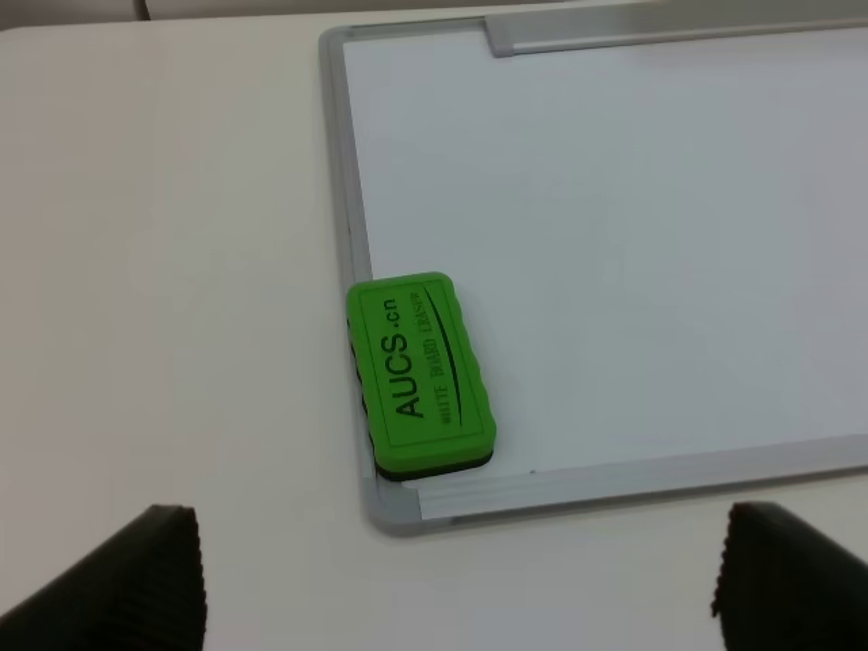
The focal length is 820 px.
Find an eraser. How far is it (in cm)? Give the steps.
Position in the image: (418, 375)
Opposite edges: (359, 386), (478, 363)
Span in pixels = sqrt((478 - 359)^2 + (386 - 363)^2) = 121 px
Actual span: about 6.0 cm
Distance = focal length * actual span / span in pixels = 820 * 6.0 / 121 = 40.7 cm
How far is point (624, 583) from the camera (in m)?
0.374
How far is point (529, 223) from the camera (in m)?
0.499
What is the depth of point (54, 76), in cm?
57.2
